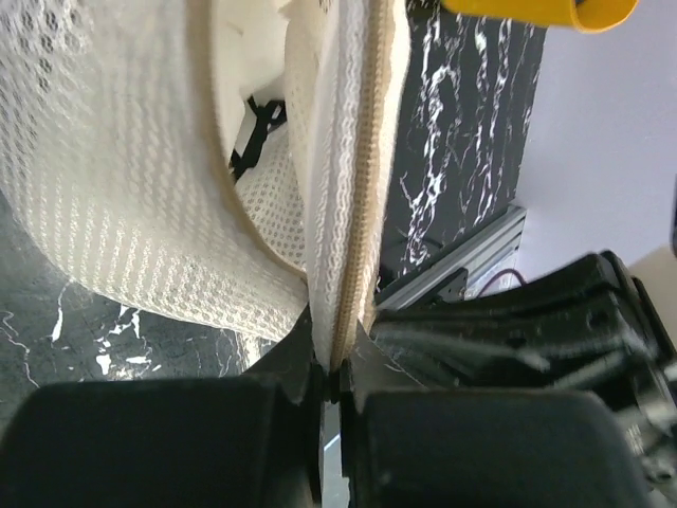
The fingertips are 14.3 cm off the table.
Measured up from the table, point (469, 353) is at 17.1 cm.
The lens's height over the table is 22.9 cm.
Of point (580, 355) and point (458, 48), point (580, 355) is higher.
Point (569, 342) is 20.7 cm above the table.
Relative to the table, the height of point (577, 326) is 20.7 cm.
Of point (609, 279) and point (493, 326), point (493, 326) is lower.
